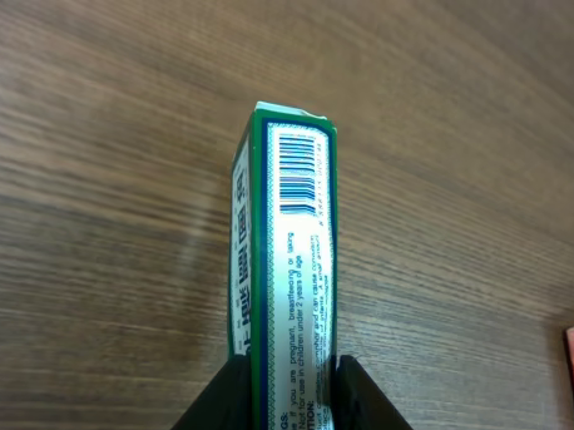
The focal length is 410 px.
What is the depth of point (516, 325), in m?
0.218
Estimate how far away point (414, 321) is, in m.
0.182
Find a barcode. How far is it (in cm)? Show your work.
Pixel: (295, 144)
Opposite edges: (297, 134), (297, 213)
Size in the image = 213 - 134 = 79 px
Actual size: about 1.8 cm
Depth = focal length * actual size / size in the image = 410 * 1.8 / 79 = 9.3 cm
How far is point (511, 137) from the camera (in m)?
0.238
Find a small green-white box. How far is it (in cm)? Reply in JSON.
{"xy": [281, 277], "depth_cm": 8.3}
